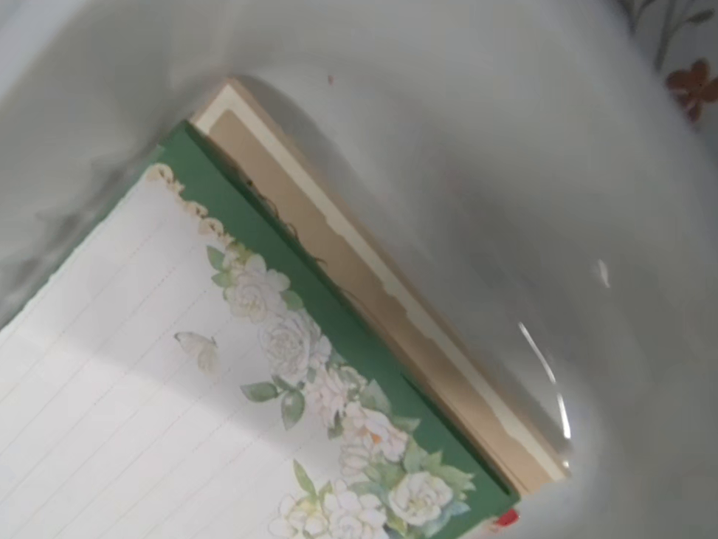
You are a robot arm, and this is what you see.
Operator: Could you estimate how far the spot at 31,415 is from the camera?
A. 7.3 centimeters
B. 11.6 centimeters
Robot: B. 11.6 centimeters
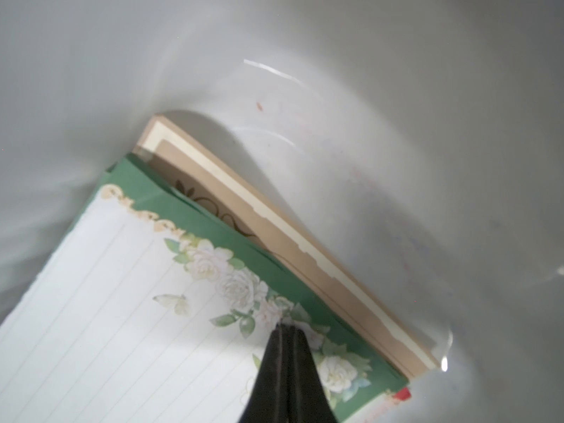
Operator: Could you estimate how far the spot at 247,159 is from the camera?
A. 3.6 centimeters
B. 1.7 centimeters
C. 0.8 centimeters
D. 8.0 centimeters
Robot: D. 8.0 centimeters
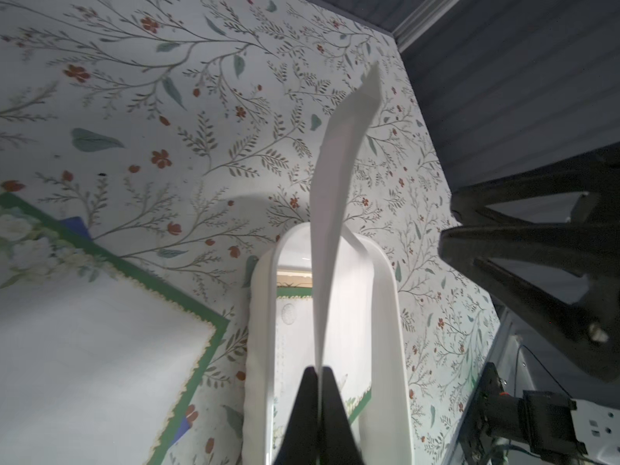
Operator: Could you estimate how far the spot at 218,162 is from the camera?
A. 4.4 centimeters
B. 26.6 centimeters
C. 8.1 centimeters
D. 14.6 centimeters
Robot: B. 26.6 centimeters
